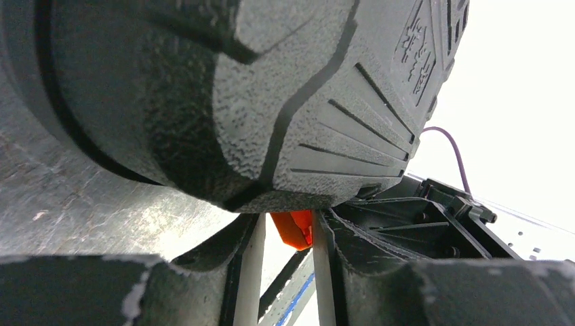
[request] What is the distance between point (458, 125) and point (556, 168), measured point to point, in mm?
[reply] Approximately 186 millimetres
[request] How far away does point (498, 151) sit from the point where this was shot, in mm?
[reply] Approximately 606 millimetres
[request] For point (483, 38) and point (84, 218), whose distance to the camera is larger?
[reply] Point (483, 38)
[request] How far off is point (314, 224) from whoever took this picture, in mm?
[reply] Approximately 112 millimetres
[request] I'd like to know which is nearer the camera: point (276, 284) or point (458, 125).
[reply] Point (276, 284)
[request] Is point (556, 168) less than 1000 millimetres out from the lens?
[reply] Yes
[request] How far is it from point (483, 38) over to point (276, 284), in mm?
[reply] Approximately 532 millimetres
